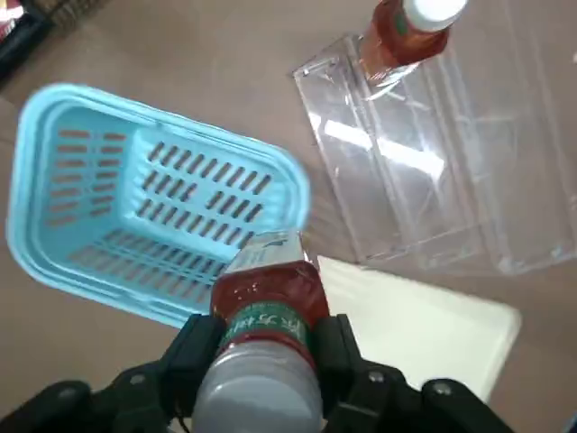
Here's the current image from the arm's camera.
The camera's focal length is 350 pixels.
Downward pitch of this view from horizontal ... 78°
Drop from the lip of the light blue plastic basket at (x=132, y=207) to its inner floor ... 18 centimetres
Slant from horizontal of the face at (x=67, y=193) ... 85°
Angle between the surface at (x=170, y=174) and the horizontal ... 1°
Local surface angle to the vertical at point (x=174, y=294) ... 7°
